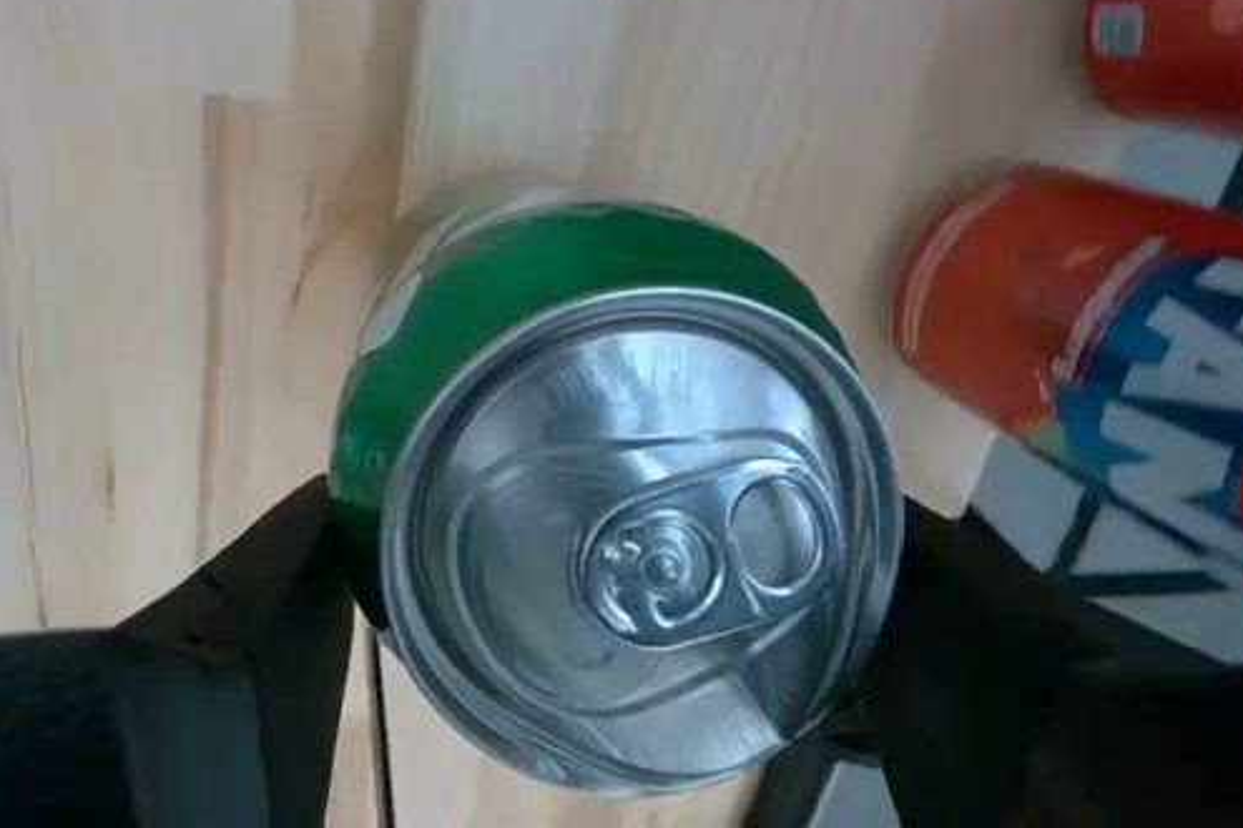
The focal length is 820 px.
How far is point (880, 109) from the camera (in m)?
0.19
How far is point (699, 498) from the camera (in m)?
0.08
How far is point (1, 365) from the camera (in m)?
0.22
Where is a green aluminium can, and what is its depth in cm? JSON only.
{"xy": [613, 467], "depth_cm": 8.0}
